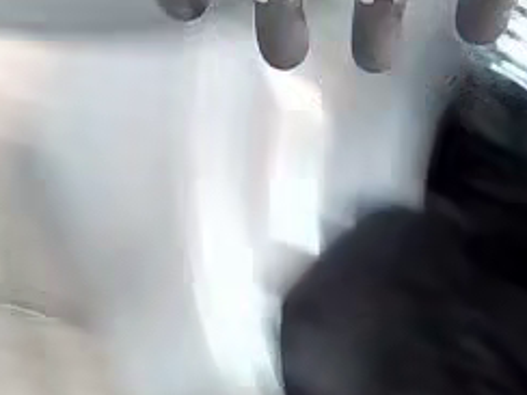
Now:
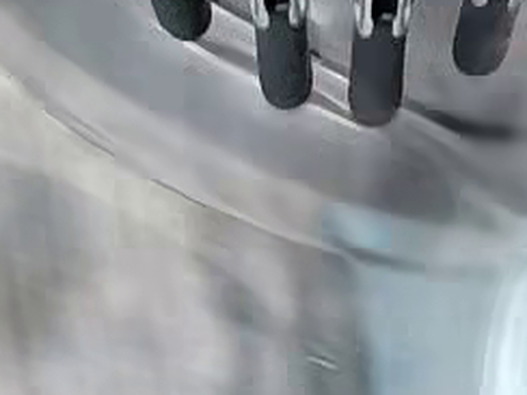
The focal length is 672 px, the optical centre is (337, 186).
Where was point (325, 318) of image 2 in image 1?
[31, 263]
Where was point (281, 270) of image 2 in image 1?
out of view
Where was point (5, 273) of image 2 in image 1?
out of view
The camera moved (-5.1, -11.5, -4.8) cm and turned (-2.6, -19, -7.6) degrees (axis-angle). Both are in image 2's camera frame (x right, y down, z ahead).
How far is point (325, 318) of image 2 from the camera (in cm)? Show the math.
Match in image 1: (31, 263)
Lens distortion: small
Corrected for the turn = (31, 263) rotated by (2.6, 19, 7.6) degrees = (268, 203)
Shift in y = 203 - 318 = -115 px
Pixels from centre = 203 - 186 = 17 px
Depth = (focal length * move down - pixels from centre * move ahead) / shift = (672 * (-11.5) - 17 * (-4.8)) / (-115) = (-7728 - (-81.6)) / (-115) = -7646.4 / (-115) = 66.5 cm
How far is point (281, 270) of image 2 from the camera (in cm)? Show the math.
Match in image 1: out of view, so can't triangulate
Depth ≈ 66.2 cm
